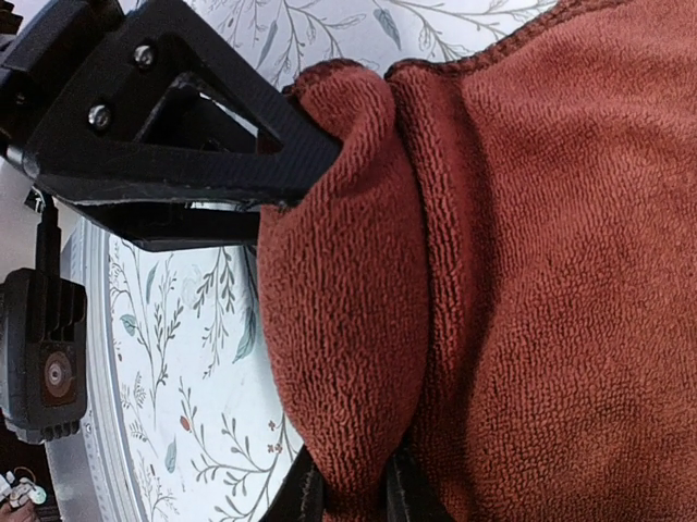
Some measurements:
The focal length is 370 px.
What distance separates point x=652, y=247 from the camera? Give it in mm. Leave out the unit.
63
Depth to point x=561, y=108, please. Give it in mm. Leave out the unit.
78
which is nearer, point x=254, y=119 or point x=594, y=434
point x=594, y=434
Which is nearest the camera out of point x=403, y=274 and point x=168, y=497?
point x=403, y=274
